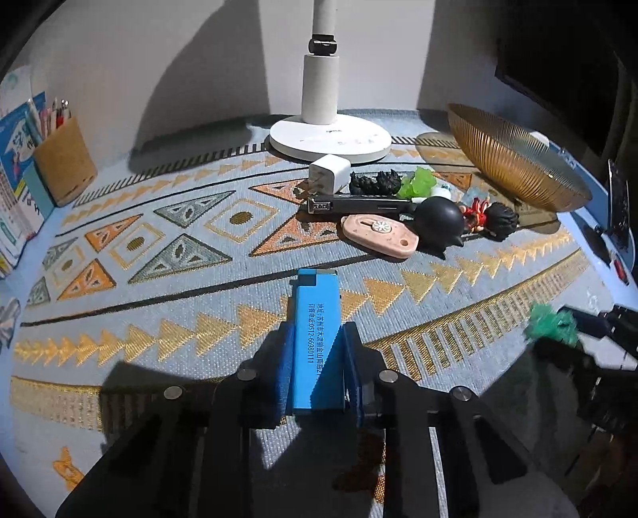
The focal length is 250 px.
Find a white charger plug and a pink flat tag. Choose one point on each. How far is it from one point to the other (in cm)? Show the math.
White charger plug: at (329, 173), depth ≈ 19.1 cm
Pink flat tag: at (381, 235), depth ≈ 16.2 cm
Difference in the image plane ≈ 6.4 cm
Depth difference = 19.1 − 16.2 = 2.9 cm
Straight-line distance = √(difference in the image plane² + depth difference²) = √(6.4² + 2.9²) = 7.0 cm
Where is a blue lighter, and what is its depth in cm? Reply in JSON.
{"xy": [318, 339], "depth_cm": 11.3}
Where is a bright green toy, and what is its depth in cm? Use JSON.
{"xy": [419, 183], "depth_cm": 19.5}
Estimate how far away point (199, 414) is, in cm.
6.2
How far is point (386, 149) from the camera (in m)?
0.25
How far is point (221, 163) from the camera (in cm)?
24.9
